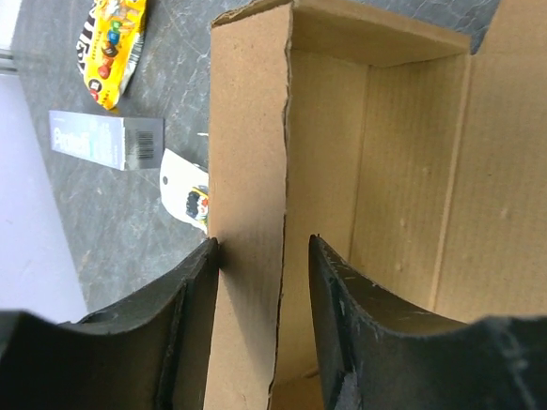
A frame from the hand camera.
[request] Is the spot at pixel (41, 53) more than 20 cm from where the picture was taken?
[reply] Yep
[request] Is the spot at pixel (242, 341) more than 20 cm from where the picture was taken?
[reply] Nope
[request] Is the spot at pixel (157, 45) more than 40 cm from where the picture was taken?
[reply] Nope
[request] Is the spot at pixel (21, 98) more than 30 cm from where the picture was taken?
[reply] Yep
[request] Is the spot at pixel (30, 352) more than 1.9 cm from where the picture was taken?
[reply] Yep
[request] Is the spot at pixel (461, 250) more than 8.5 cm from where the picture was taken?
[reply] Yep
